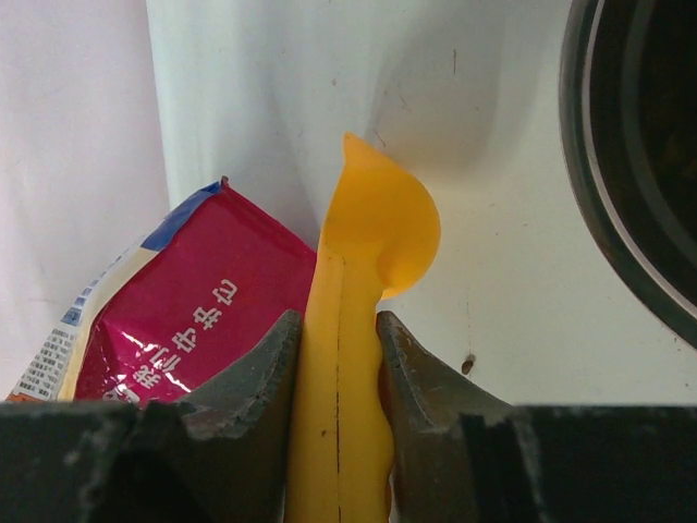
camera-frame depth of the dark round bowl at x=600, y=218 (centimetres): 12
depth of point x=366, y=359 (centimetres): 11
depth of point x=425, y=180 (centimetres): 24
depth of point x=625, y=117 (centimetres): 11
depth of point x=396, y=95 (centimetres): 25
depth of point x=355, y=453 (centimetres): 9
